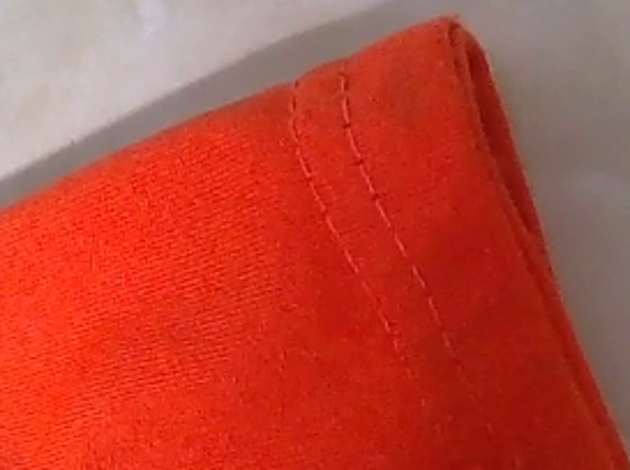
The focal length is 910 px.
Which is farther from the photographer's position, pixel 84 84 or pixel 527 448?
pixel 84 84

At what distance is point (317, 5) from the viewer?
11.1 centimetres

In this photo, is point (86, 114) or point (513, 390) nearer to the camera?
point (513, 390)

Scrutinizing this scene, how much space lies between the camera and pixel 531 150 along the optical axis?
0.332 feet

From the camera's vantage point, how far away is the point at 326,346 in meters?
0.105

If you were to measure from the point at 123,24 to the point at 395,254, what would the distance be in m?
0.049

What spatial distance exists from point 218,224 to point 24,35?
0.042 meters

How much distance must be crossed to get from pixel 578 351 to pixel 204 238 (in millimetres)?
45

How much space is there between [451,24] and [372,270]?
29 millimetres

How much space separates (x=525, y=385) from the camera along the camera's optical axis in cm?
9.6

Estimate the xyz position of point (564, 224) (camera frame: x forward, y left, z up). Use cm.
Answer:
(10.0, -2.8, 0.1)

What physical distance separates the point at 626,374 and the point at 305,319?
3.7 cm

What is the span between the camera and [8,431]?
12.2 cm

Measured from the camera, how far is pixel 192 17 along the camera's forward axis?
118mm

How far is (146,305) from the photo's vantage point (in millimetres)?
113

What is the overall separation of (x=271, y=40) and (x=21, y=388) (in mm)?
54

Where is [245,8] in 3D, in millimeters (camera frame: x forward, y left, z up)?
(115, 8, 28)

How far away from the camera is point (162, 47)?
0.119m

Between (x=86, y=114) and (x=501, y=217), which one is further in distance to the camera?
(x=86, y=114)

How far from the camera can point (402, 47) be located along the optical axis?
10.1 centimetres

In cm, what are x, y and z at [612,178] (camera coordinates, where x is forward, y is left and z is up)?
(9.8, -3.3, 0.6)
